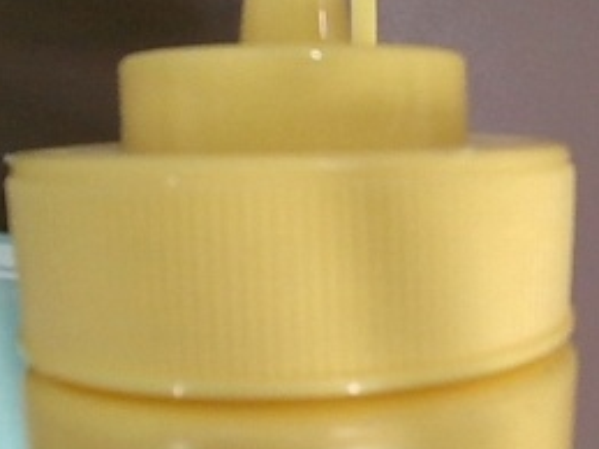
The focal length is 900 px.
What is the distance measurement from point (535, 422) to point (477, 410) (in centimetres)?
3.1

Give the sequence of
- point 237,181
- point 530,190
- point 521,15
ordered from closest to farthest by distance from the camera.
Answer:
point 237,181, point 530,190, point 521,15

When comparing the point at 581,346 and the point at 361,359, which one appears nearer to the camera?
the point at 361,359

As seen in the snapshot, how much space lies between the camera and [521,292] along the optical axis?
0.092 metres

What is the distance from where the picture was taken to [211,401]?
72 mm

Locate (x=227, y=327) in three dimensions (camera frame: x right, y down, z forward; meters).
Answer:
(-0.006, 0.008, 0.071)

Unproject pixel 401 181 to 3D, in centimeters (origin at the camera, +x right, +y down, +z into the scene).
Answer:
(0.8, -0.3, 7.1)

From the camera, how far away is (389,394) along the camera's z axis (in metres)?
0.073

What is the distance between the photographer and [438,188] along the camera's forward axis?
0.073 metres

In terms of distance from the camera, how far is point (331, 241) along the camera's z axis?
0.229ft

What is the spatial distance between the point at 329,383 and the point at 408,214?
15 mm

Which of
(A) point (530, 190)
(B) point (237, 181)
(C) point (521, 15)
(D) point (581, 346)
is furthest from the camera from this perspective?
(D) point (581, 346)

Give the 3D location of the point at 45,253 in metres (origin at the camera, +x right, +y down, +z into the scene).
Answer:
(-0.022, 0.003, 0.080)

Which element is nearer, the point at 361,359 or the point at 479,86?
the point at 361,359

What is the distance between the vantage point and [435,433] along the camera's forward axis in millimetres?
75

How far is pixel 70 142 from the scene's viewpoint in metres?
0.263

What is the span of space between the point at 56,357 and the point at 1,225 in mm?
198

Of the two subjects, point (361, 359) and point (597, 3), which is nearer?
point (361, 359)

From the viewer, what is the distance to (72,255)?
0.253ft

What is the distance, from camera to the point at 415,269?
0.072 metres

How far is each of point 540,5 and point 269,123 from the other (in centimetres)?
21.1

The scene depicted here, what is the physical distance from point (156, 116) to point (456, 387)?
3.6 cm
